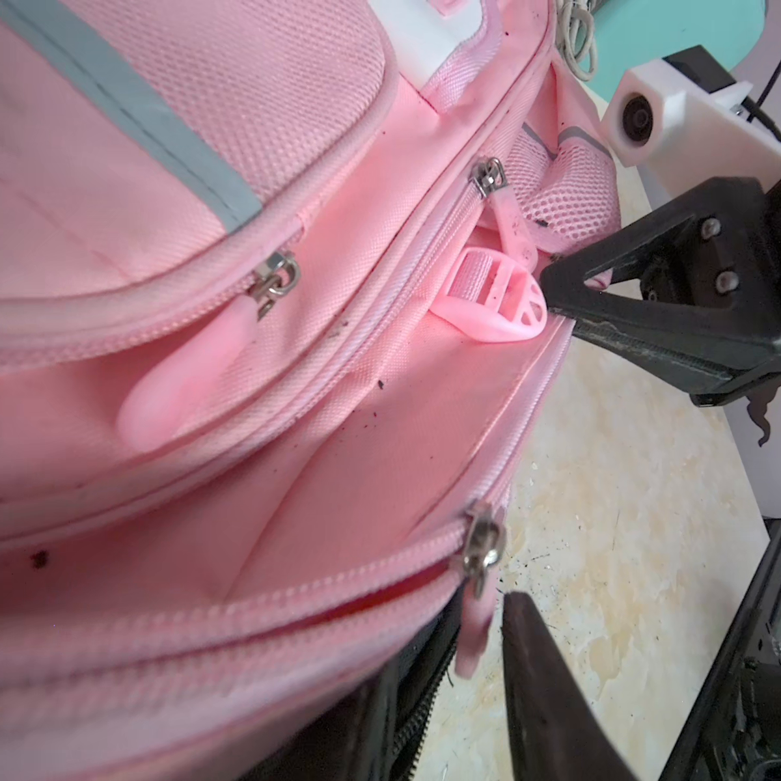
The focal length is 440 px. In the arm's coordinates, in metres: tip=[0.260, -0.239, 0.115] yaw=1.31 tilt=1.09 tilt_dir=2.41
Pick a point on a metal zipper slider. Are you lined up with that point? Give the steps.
Metal zipper slider: pixel (486, 535)
Spot straight below the gripper: (443, 624)
Error right in the picture ~ -0.005 m, ignoring height (the point only appears right of the landing spot because of the viewpoint)
Error up in the picture ~ 0.015 m
Picture right, in the arm's axes = (cos(yaw), sin(yaw)) = (cos(1.31), sin(1.31)) = (0.258, 0.966)
Picture up, in the arm's axes = (-sin(yaw), cos(yaw)) = (-0.966, 0.258)
Move = error right * picture right + error up * picture up = -0.005 * (0.258, 0.966) + 0.015 * (-0.966, 0.258) = (-0.016, -0.001) m
Target = tip + move = (0.260, -0.239) + (-0.016, -0.001) = (0.244, -0.240) m
Distance to move = sqrt((-0.016)**2 + (-0.001)**2) = 0.016 m
Lined up (within 0.02 m)? 0.016 < 0.02, so yes
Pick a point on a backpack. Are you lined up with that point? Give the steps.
Backpack: pixel (191, 345)
Spot straight below the gripper: (443, 624)
Error right in the picture ~ -0.060 m
Error up in the picture ~ 0.044 m
Picture right, in the arm's axes = (cos(yaw), sin(yaw)) = (cos(1.31), sin(1.31)) = (0.258, 0.966)
Picture up, in the arm's axes = (-sin(yaw), cos(yaw)) = (-0.966, 0.258)
Move = error right * picture right + error up * picture up = -0.060 * (0.258, 0.966) + 0.044 * (-0.966, 0.258) = (-0.058, -0.047) m
Target = tip + move = (0.260, -0.239) + (-0.058, -0.047) = (0.202, -0.286) m
Distance to move = sqrt((-0.058)**2 + (-0.047)**2) = 0.075 m
Lined up (within 0.02 m)? 0.075 >= 0.02, so no
